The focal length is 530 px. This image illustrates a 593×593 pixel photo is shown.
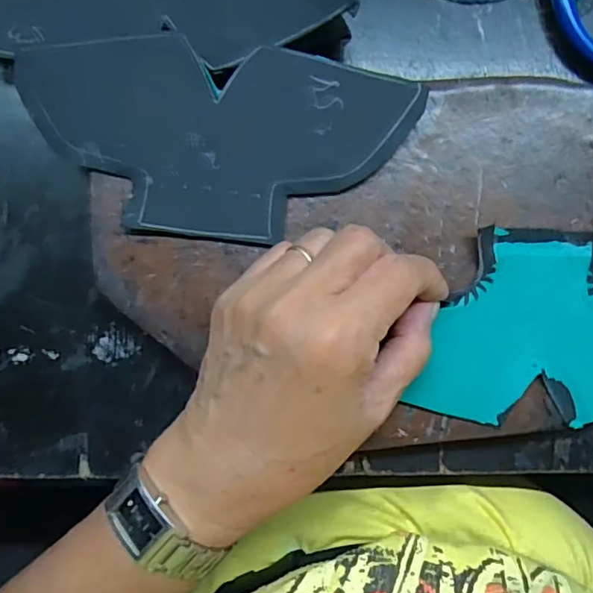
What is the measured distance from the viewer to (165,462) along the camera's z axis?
0.22 metres

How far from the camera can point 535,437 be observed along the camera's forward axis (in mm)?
273

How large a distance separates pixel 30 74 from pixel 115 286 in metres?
0.10

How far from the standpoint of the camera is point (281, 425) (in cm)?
19.4

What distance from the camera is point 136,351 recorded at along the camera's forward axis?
0.883 ft

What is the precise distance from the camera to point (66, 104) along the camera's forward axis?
9.55 inches

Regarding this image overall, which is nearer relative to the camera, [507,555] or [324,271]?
[324,271]

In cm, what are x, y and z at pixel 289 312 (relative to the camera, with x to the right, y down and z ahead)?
(-0.2, 0.6, 19.0)

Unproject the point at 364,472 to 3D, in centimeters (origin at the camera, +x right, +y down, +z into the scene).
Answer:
(3.5, 9.0, 27.1)

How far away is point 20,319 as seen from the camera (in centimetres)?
26.7

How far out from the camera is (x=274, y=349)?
0.622 ft

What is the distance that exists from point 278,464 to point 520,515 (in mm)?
173

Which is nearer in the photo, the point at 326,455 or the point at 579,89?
the point at 326,455

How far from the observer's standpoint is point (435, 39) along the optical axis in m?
0.27

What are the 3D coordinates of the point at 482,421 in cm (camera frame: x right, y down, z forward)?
(9.0, 6.0, 25.2)

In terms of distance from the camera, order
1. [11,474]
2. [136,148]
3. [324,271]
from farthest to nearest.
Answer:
[11,474] → [136,148] → [324,271]

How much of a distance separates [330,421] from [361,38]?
19.4 cm

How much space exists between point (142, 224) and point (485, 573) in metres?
0.22

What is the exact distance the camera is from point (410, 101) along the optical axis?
240 mm

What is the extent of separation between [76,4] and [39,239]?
0.11 meters

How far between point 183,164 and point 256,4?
86 mm

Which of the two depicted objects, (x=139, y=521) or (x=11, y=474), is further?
(x=11, y=474)

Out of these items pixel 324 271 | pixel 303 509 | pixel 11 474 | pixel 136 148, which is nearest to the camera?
pixel 324 271
